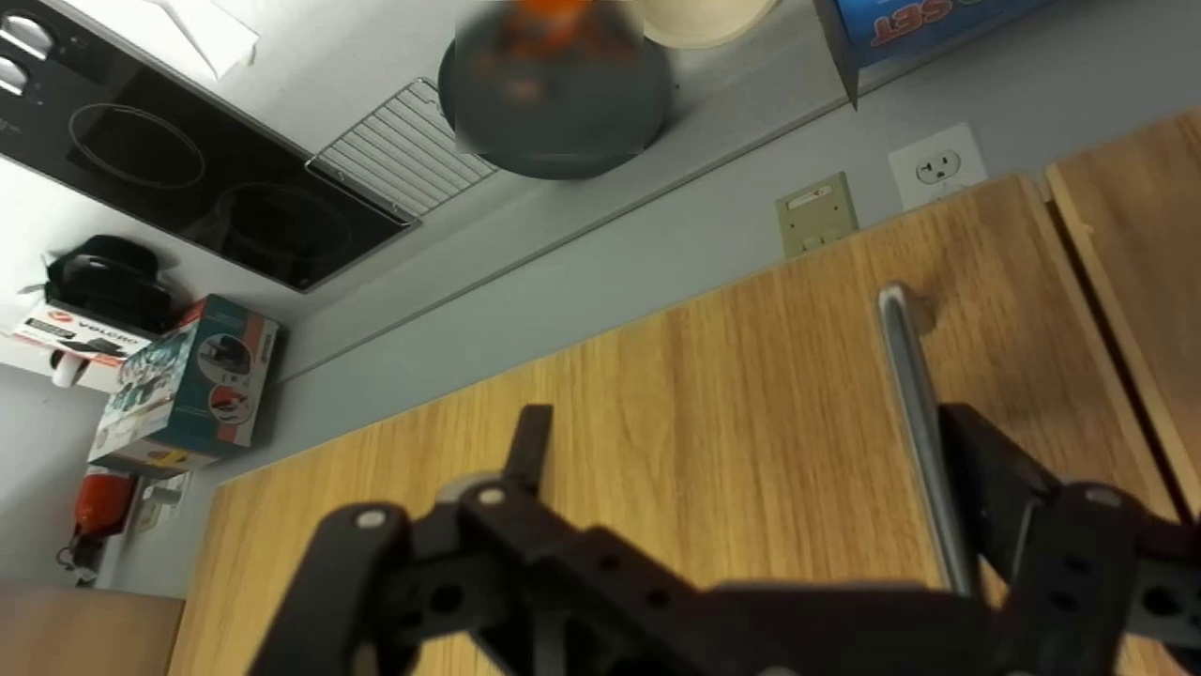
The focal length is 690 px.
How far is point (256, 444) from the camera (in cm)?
119.9
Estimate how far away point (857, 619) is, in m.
0.090
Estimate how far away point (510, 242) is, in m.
0.950
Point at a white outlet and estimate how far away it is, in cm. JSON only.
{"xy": [938, 169], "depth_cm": 59.1}
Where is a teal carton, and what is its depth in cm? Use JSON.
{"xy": [202, 385], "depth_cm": 110.7}
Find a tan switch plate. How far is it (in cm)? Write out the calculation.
Position in the image: (815, 215)
Endpoints: (780, 231), (851, 200)
Span in the image = sqrt((851 - 780)^2 + (231 - 200)^2) = 77 px
Physical span: about 7.0 cm
Distance from the camera = focal length * physical span / span in the image = 690 * 7.0 / 77 = 62.7 cm
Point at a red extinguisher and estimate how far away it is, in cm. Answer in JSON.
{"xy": [101, 502], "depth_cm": 136.8}
